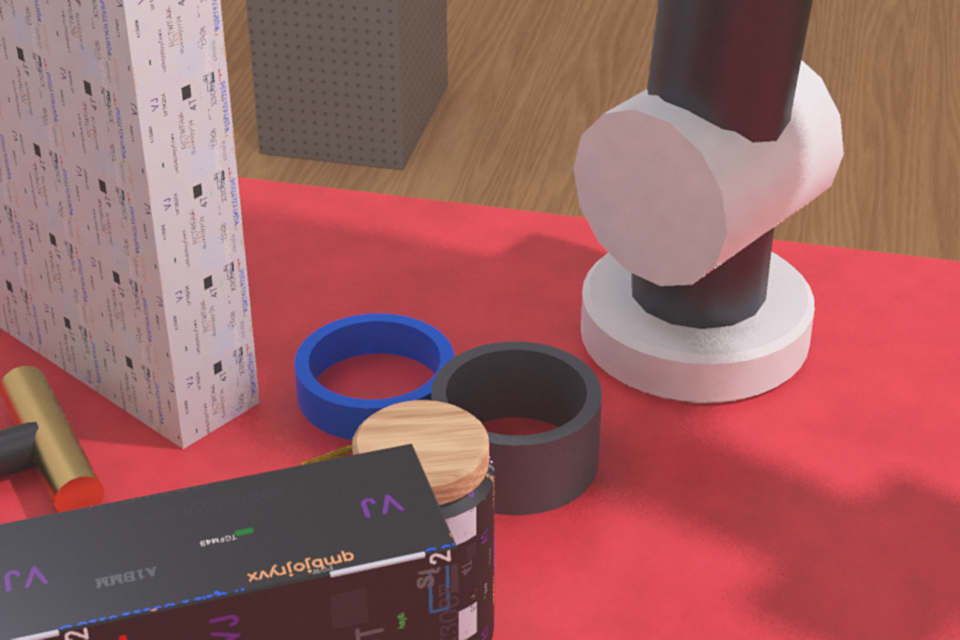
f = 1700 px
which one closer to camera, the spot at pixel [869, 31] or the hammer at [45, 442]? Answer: hammer at [45, 442]
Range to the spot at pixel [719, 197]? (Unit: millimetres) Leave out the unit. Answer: 894
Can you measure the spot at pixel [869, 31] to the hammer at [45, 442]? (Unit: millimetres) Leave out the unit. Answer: 2850
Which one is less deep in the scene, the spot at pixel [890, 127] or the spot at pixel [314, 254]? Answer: spot at pixel [314, 254]
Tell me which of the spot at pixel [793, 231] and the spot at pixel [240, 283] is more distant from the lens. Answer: spot at pixel [793, 231]
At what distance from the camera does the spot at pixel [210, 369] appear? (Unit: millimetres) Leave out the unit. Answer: 940
